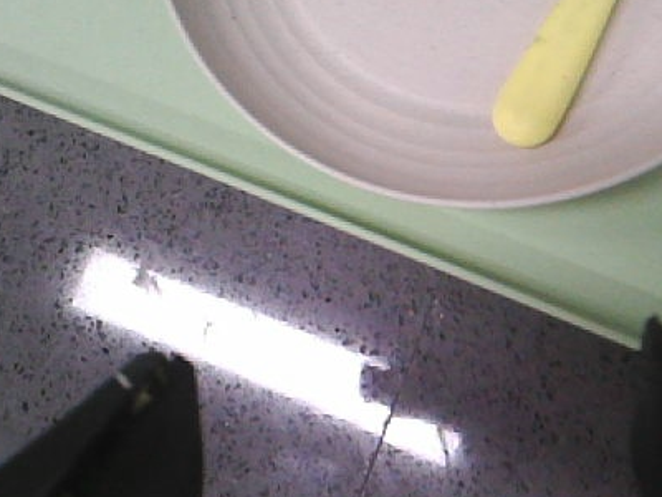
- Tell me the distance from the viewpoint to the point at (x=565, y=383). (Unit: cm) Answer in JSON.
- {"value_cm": 26.9}
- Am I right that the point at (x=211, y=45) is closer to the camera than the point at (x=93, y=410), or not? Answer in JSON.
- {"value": false}
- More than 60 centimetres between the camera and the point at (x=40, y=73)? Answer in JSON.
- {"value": false}
